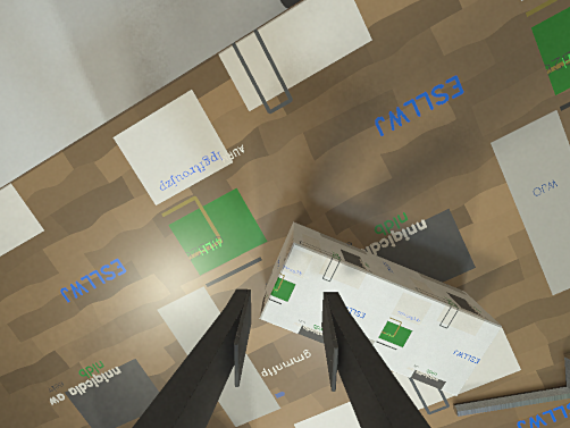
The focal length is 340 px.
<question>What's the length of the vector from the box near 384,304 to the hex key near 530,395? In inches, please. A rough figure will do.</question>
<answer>~6 in</answer>
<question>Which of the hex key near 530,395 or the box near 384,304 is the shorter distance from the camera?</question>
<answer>The box, by the look of it.</answer>
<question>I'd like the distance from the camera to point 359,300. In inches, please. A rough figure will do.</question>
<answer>Maybe 7 in.</answer>
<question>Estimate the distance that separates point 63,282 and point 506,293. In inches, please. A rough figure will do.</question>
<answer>Close to 12 in.</answer>
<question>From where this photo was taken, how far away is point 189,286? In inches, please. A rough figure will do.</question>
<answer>Around 9 in.</answer>
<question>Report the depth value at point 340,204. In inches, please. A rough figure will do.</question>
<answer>Roughly 8 in.</answer>
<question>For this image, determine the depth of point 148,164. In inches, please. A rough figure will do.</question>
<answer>Approximately 8 in.</answer>
